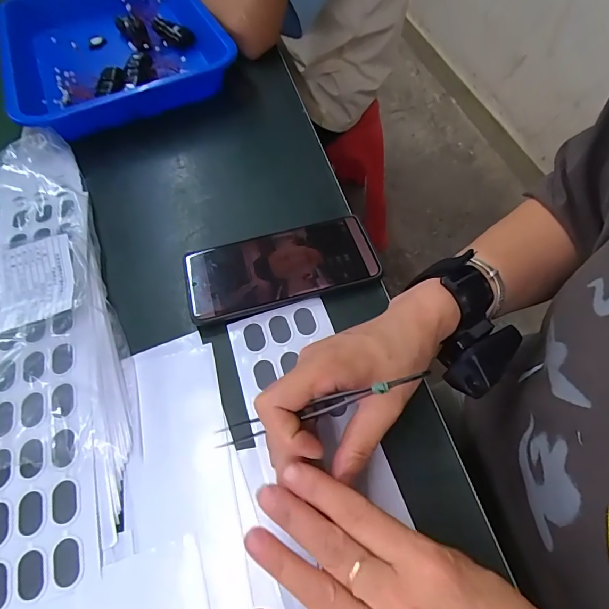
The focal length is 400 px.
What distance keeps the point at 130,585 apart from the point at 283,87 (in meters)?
0.53

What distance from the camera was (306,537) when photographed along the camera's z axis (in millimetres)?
207

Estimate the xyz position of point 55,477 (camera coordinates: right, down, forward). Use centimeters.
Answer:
(-16.4, 11.4, 26.5)

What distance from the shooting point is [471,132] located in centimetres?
150.1

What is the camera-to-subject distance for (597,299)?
9.15 inches

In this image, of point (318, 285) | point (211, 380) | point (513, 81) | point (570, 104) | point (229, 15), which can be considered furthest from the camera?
point (513, 81)

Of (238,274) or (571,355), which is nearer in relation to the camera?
(571,355)

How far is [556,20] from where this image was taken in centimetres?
99.5

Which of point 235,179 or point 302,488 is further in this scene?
point 235,179

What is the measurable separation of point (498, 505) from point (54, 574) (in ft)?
1.09

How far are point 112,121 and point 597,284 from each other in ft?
1.68

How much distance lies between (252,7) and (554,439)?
0.61 metres

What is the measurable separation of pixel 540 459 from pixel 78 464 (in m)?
0.30

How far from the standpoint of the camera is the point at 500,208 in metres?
1.38

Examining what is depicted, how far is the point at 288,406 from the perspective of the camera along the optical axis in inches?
8.67

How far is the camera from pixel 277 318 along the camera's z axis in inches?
13.04

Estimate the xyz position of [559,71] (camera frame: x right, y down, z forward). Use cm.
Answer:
(65.8, -60.0, 103.8)

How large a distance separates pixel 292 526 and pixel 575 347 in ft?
0.64

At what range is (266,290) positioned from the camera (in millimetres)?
333

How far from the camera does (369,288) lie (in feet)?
1.12

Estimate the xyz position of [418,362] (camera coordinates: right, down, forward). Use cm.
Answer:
(7.1, 3.6, 24.9)

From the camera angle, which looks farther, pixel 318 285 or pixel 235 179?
pixel 235 179

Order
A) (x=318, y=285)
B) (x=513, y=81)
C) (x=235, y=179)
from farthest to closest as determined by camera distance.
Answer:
(x=513, y=81), (x=235, y=179), (x=318, y=285)
